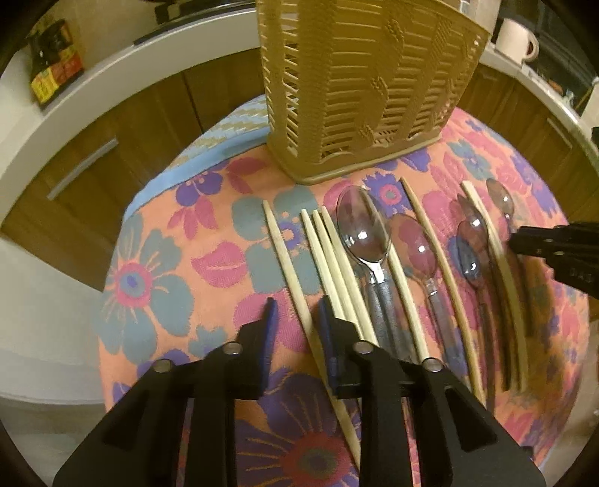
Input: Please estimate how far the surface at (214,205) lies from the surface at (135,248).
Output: 7.1 centimeters
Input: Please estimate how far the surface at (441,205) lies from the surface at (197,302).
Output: 19.6 centimeters
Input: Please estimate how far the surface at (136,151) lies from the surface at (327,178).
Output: 25.7 centimeters
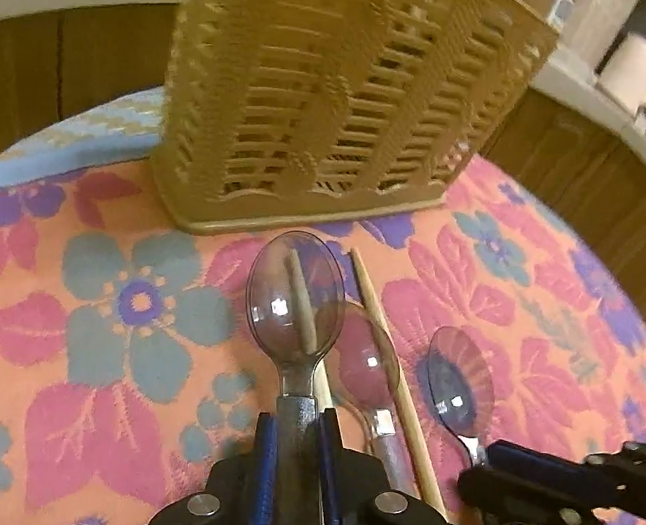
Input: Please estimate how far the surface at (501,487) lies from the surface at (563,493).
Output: 2.5 centimeters
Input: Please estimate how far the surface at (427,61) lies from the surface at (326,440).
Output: 14.9 centimeters
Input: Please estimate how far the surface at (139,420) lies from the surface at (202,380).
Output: 2.7 centimeters
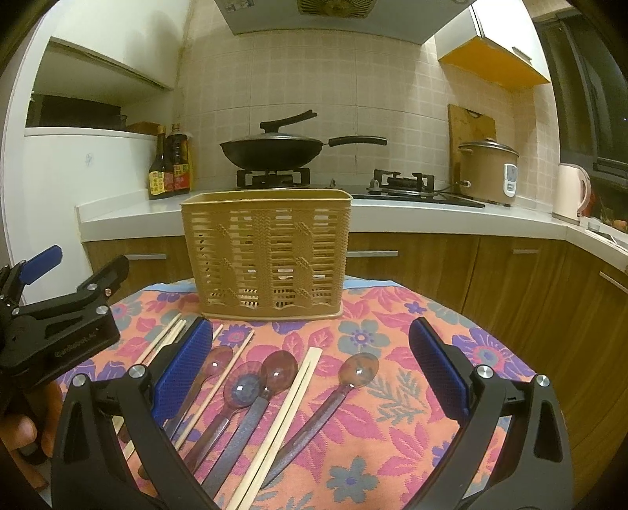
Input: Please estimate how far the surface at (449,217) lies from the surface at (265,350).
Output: 42.1 centimeters
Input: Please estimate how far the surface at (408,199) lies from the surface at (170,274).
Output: 56.7 centimeters
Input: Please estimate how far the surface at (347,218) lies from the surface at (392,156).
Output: 86.4 centimeters
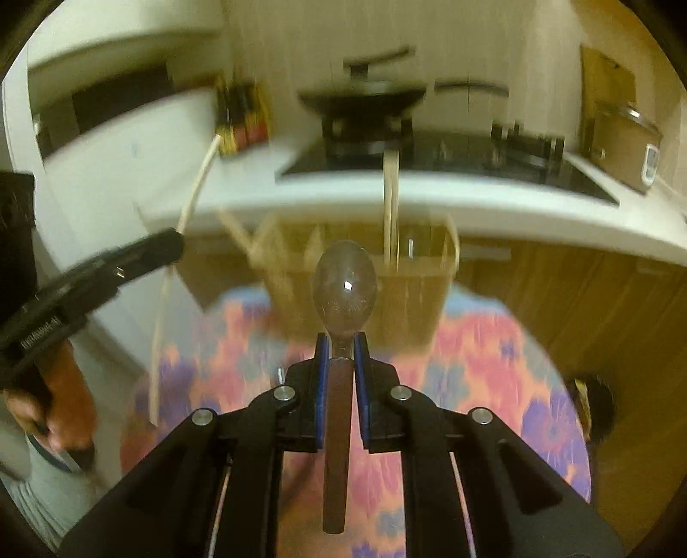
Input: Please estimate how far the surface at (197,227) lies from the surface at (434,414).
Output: 54.0 centimeters
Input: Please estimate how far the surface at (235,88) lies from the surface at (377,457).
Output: 97.4 centimeters
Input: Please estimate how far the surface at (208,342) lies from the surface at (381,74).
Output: 88.3 centimeters
